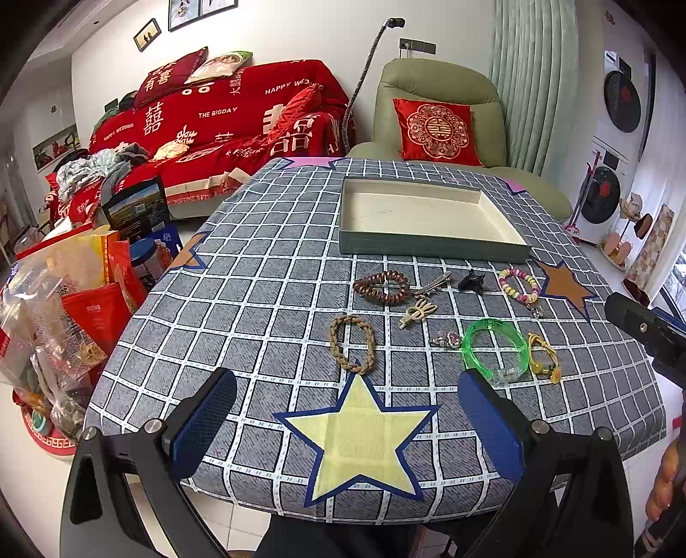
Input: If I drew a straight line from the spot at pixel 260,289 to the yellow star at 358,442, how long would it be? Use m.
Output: approx 0.20 metres
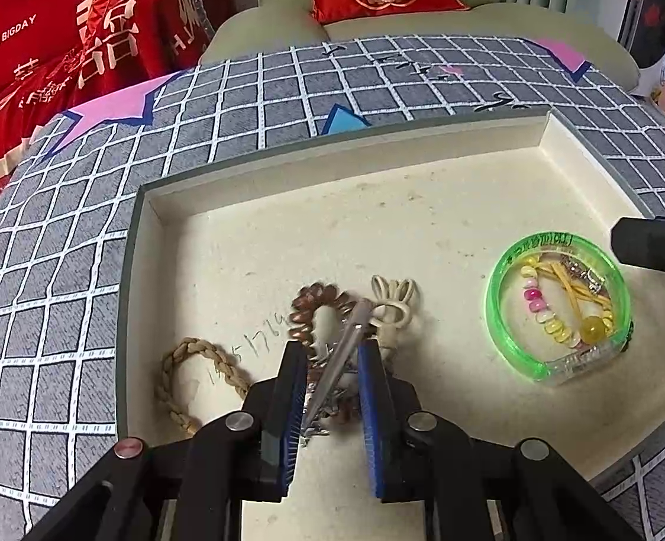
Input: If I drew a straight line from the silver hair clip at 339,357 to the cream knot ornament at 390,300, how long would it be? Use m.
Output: approx 0.04 metres
